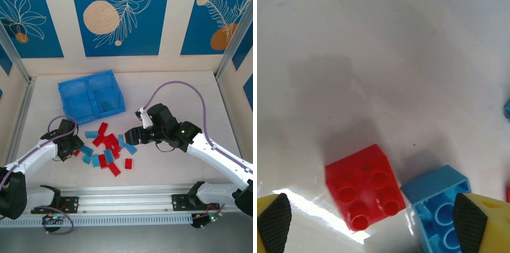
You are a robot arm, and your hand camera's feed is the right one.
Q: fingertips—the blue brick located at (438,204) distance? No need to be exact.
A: 43mm
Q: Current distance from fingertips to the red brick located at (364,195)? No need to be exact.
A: 18mm
